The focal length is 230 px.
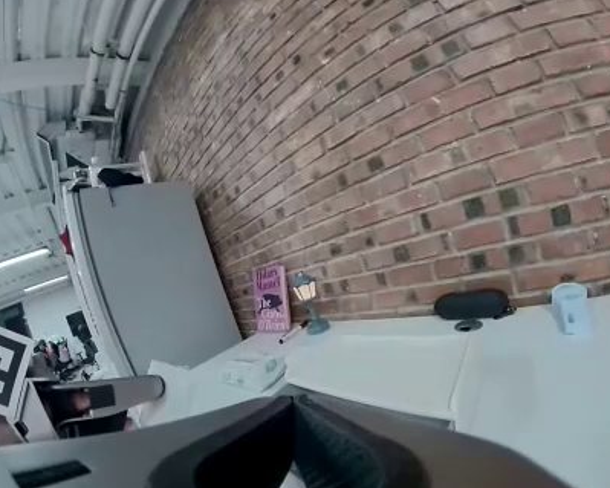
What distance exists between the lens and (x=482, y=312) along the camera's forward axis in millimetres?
404

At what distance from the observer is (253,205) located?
2.921ft

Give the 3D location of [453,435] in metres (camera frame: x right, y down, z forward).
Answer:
(0.053, 0.063, 0.055)

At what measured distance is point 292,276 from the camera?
2.694 ft

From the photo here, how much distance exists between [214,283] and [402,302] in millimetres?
795

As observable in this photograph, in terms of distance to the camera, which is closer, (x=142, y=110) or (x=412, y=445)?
(x=412, y=445)

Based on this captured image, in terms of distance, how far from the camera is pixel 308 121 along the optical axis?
0.674m

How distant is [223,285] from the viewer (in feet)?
3.752

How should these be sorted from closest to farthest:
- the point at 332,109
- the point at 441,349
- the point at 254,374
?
the point at 441,349, the point at 254,374, the point at 332,109

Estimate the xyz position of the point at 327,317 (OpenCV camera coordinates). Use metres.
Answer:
(0.080, 0.246, 0.752)

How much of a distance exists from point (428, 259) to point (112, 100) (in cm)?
216.6

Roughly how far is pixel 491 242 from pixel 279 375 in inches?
21.40

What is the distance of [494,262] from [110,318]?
1.144 m

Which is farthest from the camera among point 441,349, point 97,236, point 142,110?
point 142,110

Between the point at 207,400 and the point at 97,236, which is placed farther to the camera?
the point at 97,236

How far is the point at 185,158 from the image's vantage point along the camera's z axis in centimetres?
116.5

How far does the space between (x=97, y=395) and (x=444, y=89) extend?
0.744 meters

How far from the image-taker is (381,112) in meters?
0.540

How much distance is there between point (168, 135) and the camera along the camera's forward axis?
1.264m

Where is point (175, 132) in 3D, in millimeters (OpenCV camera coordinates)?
(-739, -675, 1207)

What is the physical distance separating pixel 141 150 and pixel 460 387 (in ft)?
7.507

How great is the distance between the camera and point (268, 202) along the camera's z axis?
32.79 inches

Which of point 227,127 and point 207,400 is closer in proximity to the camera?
point 207,400
